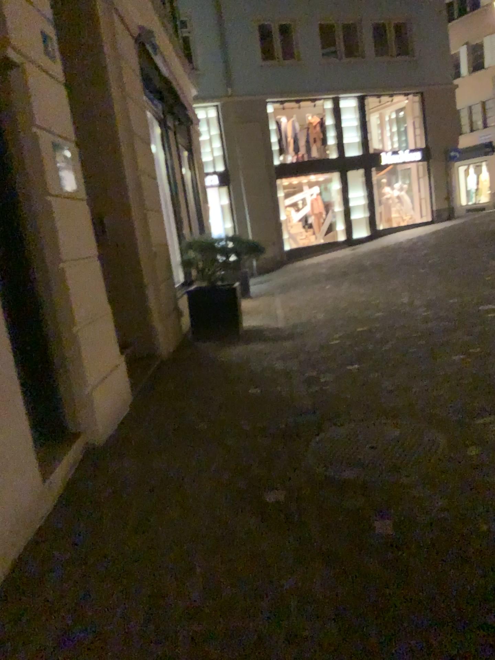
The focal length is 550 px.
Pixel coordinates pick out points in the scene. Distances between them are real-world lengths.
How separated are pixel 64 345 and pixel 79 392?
0.29 meters

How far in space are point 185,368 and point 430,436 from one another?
2568mm

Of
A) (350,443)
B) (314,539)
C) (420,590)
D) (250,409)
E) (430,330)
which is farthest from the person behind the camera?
(430,330)

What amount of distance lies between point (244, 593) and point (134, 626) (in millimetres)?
376

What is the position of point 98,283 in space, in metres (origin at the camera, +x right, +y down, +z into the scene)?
(-1.00, -0.26, 3.73)

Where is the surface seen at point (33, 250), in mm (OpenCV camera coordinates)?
(-1185, -405, 3078)

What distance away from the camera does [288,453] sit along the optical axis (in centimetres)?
291

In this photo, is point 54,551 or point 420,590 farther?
point 54,551

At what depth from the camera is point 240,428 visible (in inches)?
131

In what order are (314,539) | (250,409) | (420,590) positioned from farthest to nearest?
(250,409), (314,539), (420,590)

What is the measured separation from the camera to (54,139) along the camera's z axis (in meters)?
3.21

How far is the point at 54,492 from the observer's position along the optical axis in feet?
8.73

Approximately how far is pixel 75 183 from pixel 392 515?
2.54 metres

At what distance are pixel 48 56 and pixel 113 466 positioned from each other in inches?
95.1

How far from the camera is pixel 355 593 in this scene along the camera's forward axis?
5.99ft

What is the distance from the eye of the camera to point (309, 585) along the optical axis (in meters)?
1.89

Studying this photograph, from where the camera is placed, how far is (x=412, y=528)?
210 centimetres

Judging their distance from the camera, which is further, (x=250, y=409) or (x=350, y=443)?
(x=250, y=409)

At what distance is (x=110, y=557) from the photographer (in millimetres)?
2145

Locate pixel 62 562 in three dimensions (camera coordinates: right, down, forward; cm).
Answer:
(-71, 93, 214)

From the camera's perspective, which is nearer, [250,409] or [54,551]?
[54,551]

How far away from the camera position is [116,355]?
379 cm

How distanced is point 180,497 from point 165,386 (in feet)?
6.28
